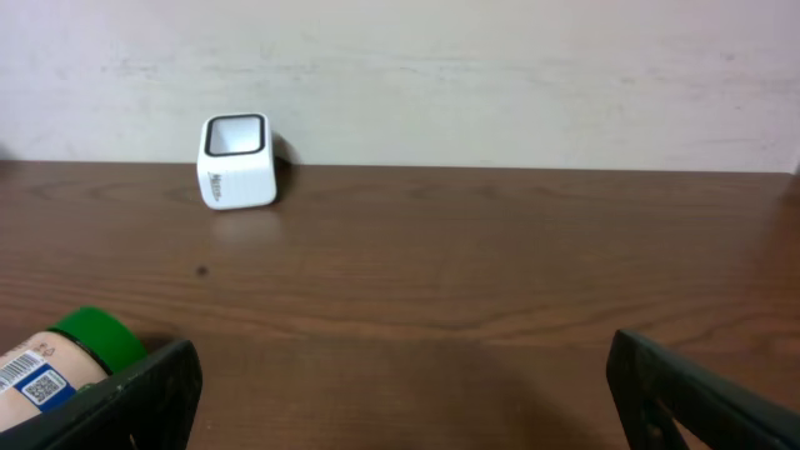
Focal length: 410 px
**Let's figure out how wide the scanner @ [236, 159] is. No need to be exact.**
about 9 cm

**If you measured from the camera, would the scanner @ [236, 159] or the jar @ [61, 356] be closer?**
the jar

